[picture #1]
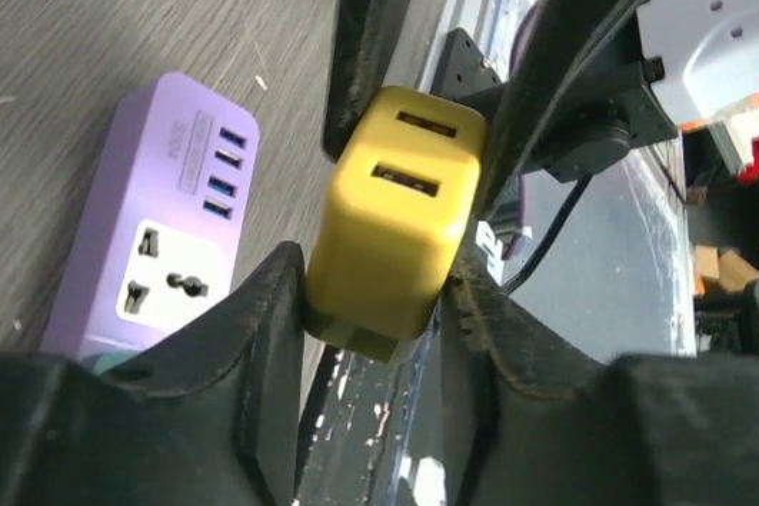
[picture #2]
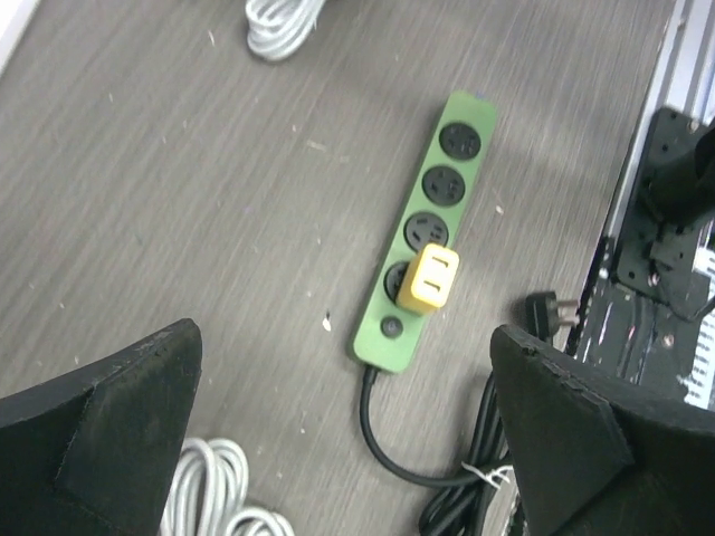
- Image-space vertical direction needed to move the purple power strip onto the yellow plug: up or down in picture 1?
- up
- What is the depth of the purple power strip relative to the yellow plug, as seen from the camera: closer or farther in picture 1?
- farther
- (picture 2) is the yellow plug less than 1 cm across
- no
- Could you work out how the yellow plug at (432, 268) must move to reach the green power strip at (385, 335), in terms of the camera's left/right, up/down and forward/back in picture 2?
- left by 2.9 cm, down by 4.9 cm, forward by 3.1 cm
